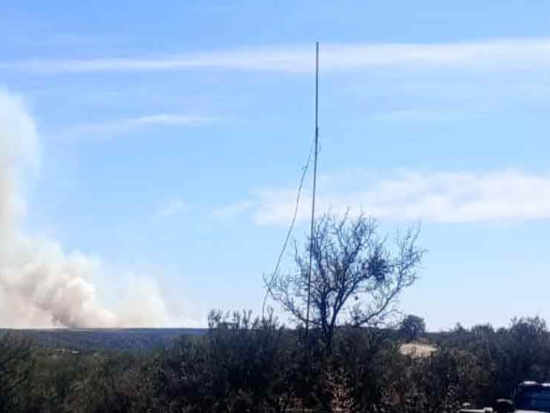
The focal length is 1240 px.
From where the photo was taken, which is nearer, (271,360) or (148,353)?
(271,360)

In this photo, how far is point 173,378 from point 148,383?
2.52 ft

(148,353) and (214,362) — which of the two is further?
(148,353)

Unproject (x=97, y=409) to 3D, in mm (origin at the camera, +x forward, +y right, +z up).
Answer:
(23807, -3392, -3890)

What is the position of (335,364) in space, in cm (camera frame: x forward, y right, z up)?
(2457, 119, -314)

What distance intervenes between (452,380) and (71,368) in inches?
310

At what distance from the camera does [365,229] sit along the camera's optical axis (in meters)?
26.6

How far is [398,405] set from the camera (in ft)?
76.9

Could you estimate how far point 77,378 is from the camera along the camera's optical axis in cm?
2521

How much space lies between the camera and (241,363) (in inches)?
891

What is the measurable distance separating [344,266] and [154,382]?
17.7 ft

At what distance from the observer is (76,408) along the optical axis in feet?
78.2

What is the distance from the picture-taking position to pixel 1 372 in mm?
23002

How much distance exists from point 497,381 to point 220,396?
7.43m

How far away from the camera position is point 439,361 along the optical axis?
2575cm

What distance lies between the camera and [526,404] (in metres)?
18.0

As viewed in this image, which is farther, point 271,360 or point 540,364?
point 540,364

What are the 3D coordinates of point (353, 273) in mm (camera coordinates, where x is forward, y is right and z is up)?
(26561, 1693, -1443)

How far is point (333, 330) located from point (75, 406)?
5.56 metres

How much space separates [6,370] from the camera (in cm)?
2300

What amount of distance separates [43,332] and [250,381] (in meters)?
47.5
